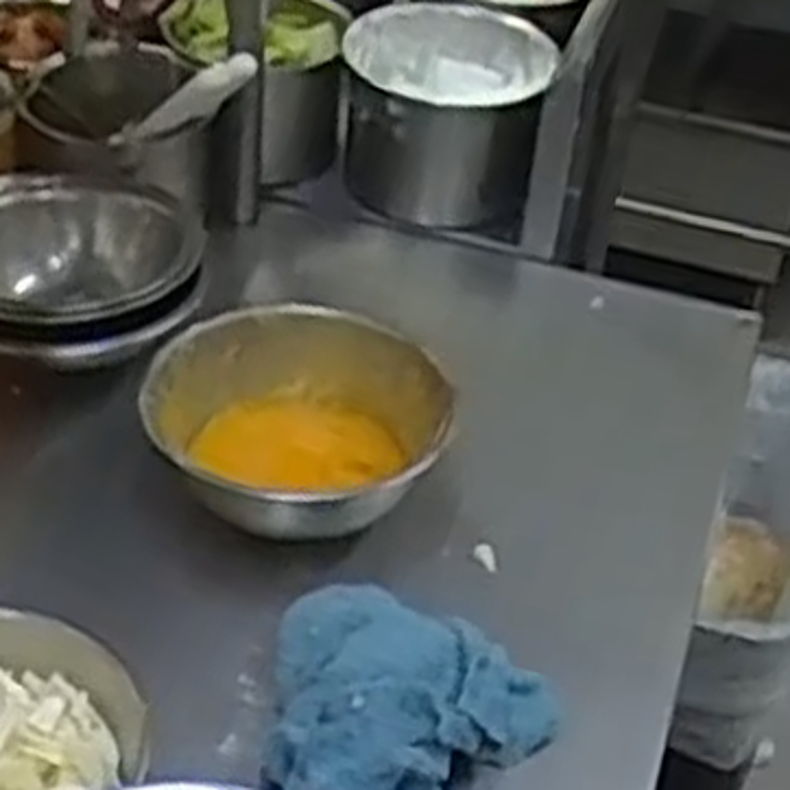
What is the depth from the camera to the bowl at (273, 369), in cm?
87.1
